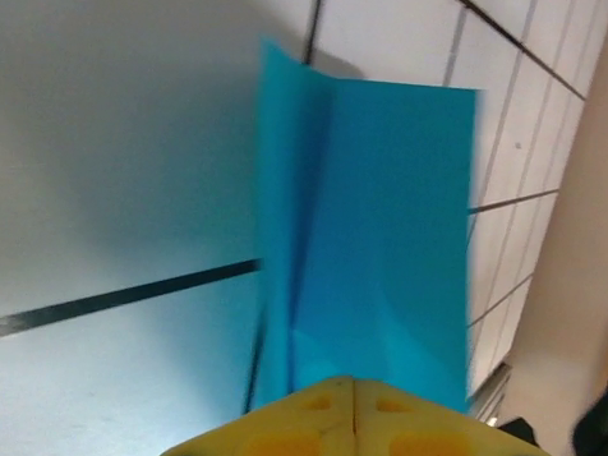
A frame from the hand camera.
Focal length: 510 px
Looking at the spot at (270, 414) and the spot at (206, 380), the one further back is the spot at (206, 380).
The distance from the spot at (59, 376) to the spot at (206, 380) is 0.047 meters.
Looking through the camera, the spot at (26, 141) is about 0.088 meters away.
A straight line from the spot at (26, 141) to the spot at (604, 111) would be 0.622 meters long.
The distance of the spot at (231, 160) from the spot at (270, 414) is about 0.069 meters.
Looking through the camera, the spot at (604, 111) is about 0.554 meters away.
The camera sees the spot at (272, 134) at a depth of 0.126 meters.
The spot at (231, 160) sits deeper in the scene than the spot at (59, 376), by 0.020 meters.
